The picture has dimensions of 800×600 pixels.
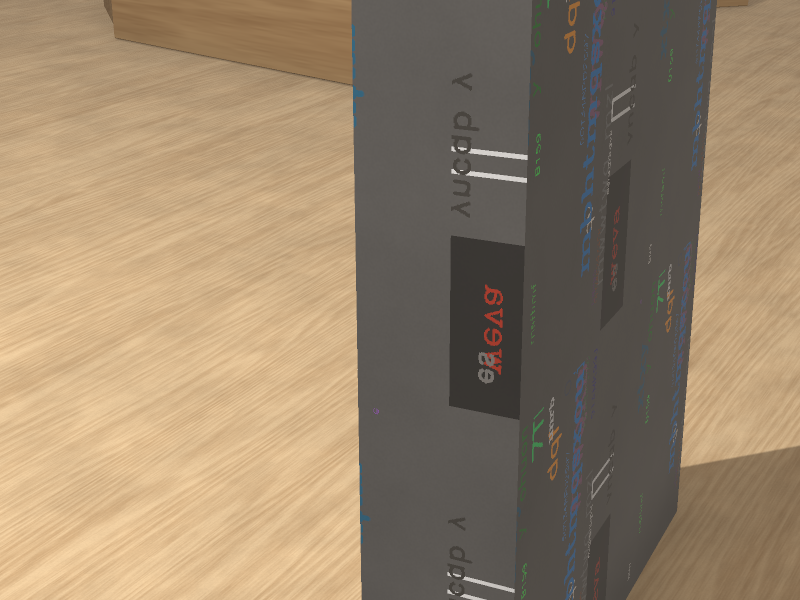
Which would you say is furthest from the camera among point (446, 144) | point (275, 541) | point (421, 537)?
point (275, 541)

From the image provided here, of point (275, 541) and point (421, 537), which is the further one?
point (275, 541)

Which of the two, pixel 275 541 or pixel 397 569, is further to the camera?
pixel 275 541

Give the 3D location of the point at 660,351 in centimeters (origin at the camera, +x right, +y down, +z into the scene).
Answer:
(10.4, 2.1, 54.0)

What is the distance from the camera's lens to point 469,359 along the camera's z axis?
0.39 metres

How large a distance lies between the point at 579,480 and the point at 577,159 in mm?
118

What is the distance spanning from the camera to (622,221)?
460 millimetres

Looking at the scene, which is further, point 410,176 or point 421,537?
point 421,537

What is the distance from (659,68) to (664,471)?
19.0cm

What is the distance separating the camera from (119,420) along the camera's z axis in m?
0.71

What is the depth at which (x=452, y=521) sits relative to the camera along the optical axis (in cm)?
41.6

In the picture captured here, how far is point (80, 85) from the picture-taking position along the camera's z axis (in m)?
1.49

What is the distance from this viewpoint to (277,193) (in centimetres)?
109.7

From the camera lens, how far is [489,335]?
0.39m

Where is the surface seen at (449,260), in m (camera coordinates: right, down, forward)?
(0.014, -0.011, 0.386)

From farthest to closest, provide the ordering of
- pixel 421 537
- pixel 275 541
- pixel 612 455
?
pixel 275 541 → pixel 612 455 → pixel 421 537

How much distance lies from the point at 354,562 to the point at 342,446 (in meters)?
0.11

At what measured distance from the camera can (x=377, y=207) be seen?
39.1cm

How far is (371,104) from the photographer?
380 mm

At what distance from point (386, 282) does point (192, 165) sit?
80.7 centimetres

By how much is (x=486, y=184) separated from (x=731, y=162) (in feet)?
2.80

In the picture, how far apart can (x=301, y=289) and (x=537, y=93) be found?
0.54 metres

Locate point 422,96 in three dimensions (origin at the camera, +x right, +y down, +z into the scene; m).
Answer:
(0.006, -0.056, 0.373)
